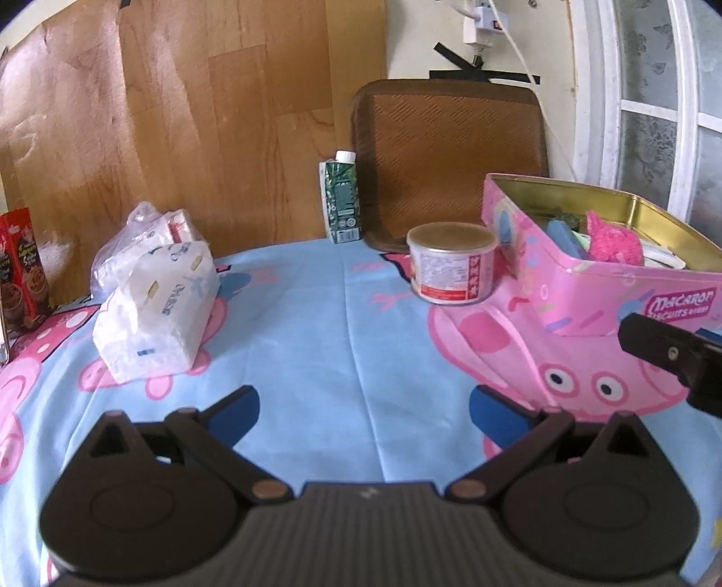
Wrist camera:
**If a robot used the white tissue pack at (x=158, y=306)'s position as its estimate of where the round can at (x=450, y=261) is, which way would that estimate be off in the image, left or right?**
left

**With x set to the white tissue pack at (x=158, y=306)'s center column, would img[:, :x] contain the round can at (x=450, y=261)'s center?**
no

